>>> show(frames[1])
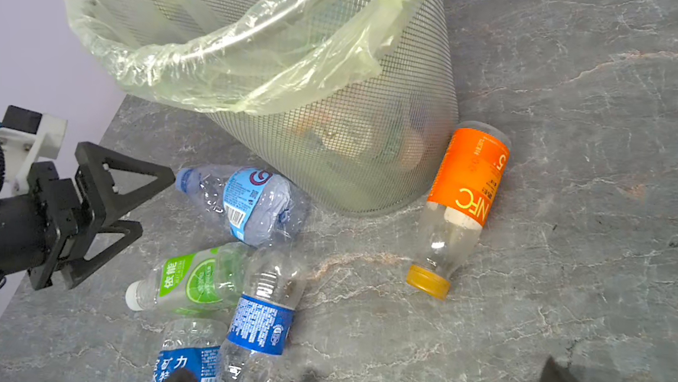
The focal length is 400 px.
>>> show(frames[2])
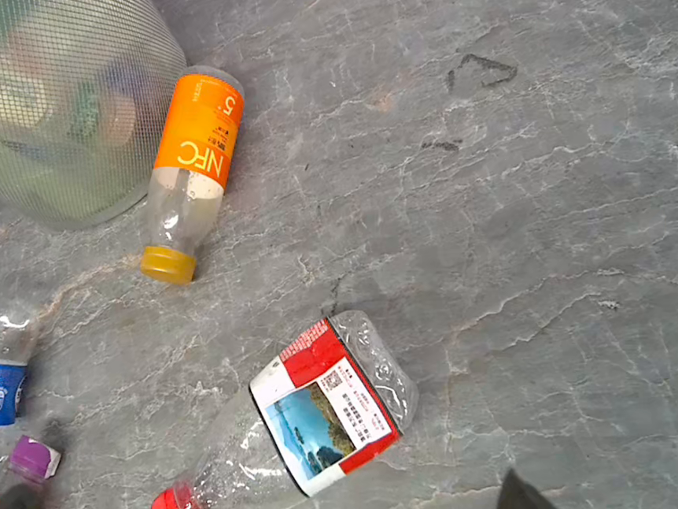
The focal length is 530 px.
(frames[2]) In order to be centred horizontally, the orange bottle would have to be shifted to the right.
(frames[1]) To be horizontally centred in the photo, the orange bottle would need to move left.
